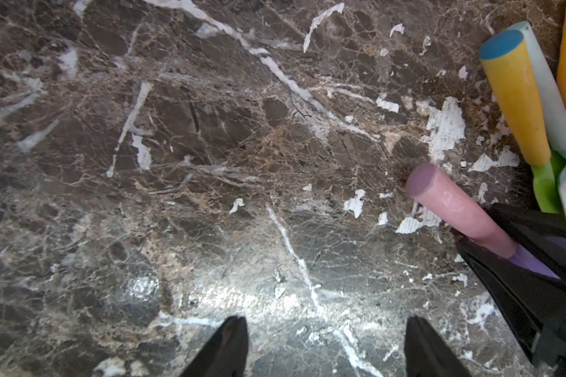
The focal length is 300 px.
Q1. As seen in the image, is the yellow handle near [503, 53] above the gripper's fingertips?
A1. Yes.

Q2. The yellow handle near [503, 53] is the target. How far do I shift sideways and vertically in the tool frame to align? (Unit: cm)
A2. 10.8 cm to the right; 6.4 cm up.

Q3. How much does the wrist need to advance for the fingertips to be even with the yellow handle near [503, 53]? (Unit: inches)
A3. 4.9 in.

